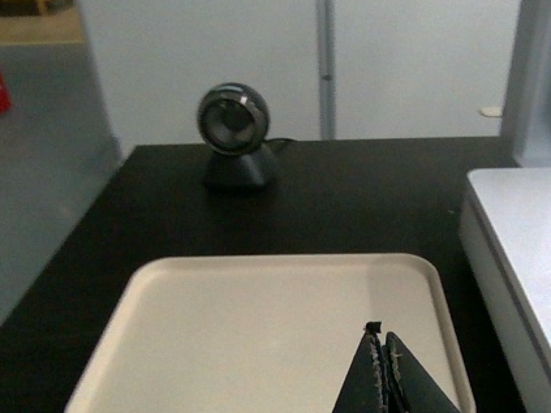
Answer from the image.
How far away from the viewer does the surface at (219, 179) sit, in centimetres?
68.3
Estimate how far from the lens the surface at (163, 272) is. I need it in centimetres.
55.1
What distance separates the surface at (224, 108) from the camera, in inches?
25.7
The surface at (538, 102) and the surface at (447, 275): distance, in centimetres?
21.9
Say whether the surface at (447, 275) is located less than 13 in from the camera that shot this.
no
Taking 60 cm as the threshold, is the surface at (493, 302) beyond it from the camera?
no
